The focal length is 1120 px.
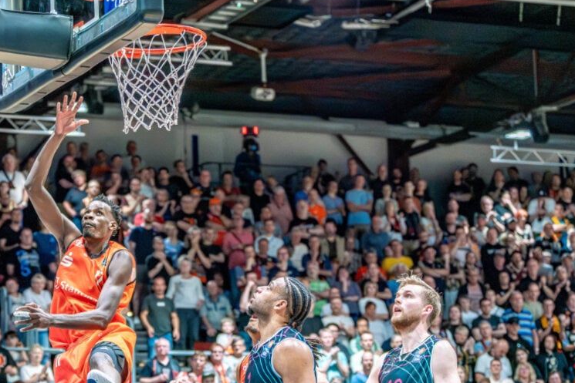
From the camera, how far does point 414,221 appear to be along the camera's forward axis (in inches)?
796

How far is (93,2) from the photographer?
7152 millimetres

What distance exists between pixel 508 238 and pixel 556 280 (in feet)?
3.80

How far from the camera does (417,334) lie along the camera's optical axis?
6.57 meters

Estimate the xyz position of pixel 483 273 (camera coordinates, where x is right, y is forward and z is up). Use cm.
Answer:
(345, 1978, -146)

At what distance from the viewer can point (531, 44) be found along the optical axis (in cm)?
1918

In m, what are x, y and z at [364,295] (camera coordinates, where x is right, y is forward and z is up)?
(1.23, 17.92, -1.67)

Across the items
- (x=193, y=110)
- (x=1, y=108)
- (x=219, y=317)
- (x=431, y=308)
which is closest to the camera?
(x=431, y=308)

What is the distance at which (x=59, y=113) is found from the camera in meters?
7.17

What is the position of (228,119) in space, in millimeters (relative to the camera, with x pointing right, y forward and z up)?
(-1097, 20946, 1342)

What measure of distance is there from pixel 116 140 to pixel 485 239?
7000 millimetres

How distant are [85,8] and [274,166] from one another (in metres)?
15.0

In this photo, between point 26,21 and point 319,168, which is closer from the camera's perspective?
point 26,21

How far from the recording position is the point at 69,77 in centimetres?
721

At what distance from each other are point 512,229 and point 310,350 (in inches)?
607

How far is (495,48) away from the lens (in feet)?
65.4

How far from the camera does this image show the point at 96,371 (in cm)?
646

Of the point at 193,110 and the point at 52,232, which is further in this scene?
the point at 193,110

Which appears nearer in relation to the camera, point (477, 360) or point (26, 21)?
point (26, 21)

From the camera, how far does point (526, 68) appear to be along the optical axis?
2061 centimetres

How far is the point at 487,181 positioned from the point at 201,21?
33.8 ft

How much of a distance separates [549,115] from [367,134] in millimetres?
4376

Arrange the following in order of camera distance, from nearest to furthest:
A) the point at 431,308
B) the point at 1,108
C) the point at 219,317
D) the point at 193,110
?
the point at 431,308 < the point at 1,108 < the point at 219,317 < the point at 193,110
